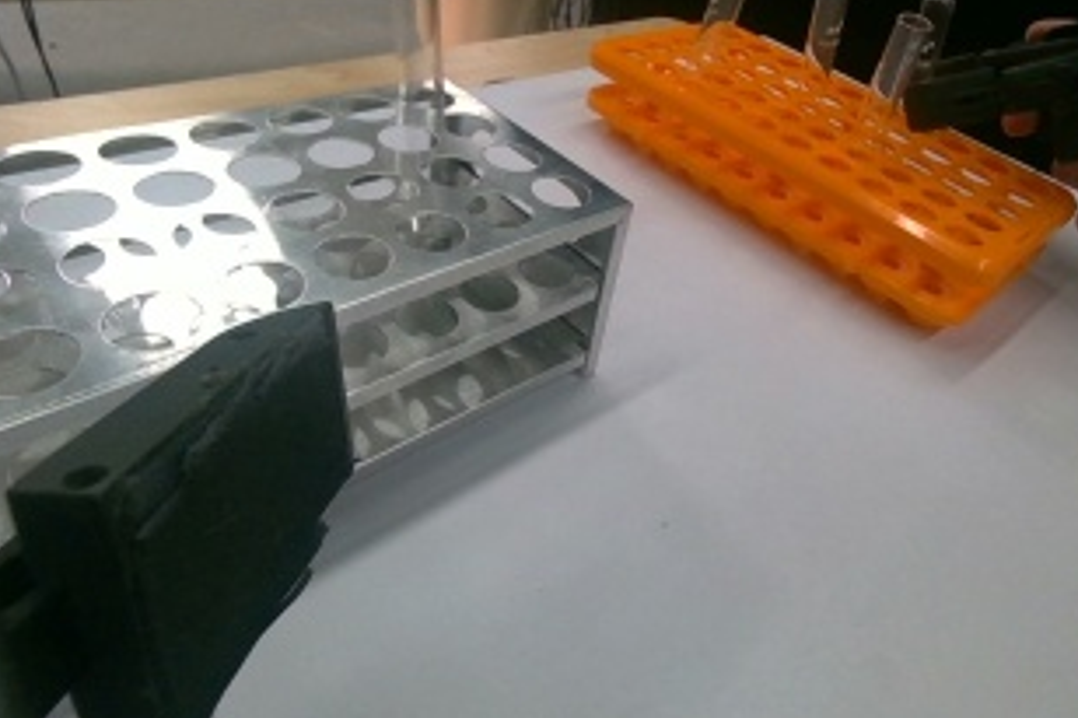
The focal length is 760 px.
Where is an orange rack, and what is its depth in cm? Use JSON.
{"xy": [925, 218], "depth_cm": 33.6}
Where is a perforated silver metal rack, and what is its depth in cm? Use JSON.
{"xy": [96, 246], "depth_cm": 17.5}
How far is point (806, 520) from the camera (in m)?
0.249
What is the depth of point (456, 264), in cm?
19.8
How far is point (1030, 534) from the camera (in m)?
0.263
